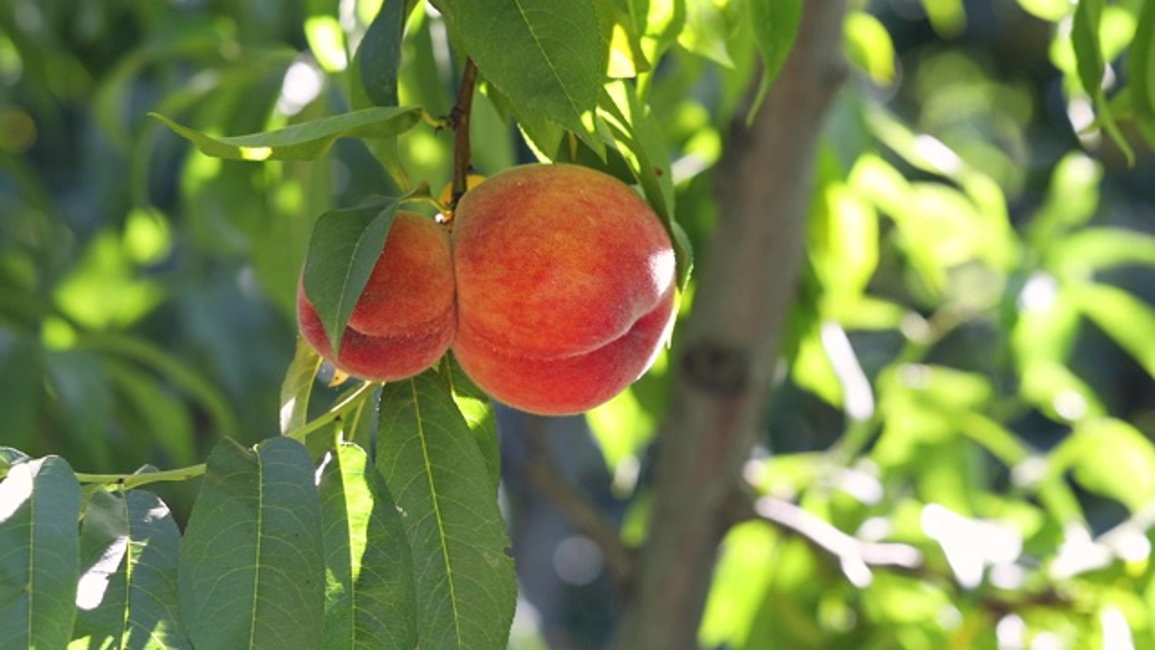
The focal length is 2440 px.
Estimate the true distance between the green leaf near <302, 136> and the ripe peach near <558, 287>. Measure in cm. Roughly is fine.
9
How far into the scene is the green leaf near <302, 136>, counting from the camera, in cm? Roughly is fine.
69
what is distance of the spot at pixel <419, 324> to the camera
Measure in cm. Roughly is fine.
72
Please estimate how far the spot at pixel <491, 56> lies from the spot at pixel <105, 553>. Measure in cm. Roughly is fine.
18
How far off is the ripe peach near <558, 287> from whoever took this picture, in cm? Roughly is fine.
72
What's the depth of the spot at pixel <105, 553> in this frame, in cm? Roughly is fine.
68
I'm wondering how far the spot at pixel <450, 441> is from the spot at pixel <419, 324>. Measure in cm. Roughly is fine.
4
